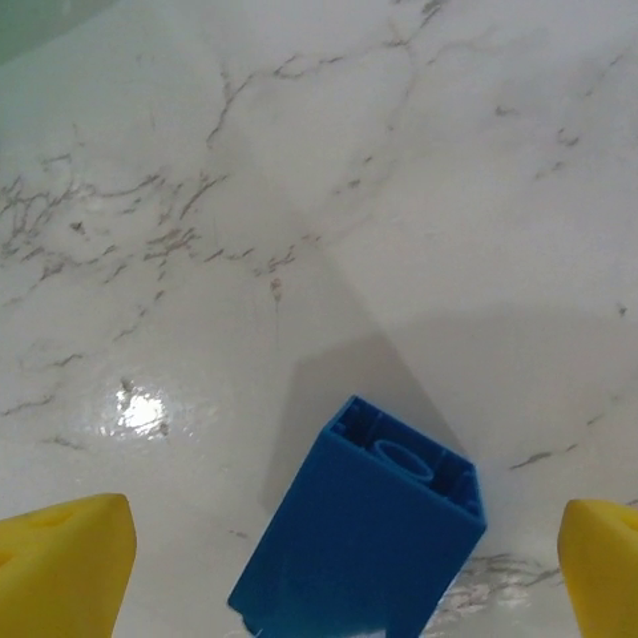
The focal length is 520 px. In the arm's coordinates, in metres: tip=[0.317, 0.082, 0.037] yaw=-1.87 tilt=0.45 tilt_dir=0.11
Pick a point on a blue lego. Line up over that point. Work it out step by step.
Blue lego: pixel (370, 517)
Spot straight below the gripper: (347, 525)
Offset right in the image ≈ 0.005 m
Offset up in the image ≈ 0.005 m
Image right, in the arm's axes = (cos(yaw), sin(yaw)) = (cos(-1.87), sin(-1.87)) = (-0.295, -0.956)
Image up, in the arm's axes = (-sin(yaw), cos(yaw)) = (0.956, -0.295)
Move = offset right * image right + offset up * image up = 0.005 * (-0.295, -0.956) + 0.005 * (0.956, -0.295) = (0.003, -0.006) m
New position = tip + move = (0.317, 0.082) + (0.003, -0.006) = (0.320, 0.076) m
Distance to move = sqrt(0.003^2 + (-0.006)^2) = 0.007 m
Lined up to begin with (within 0.02 m)? 0.007 < 0.02, so yes
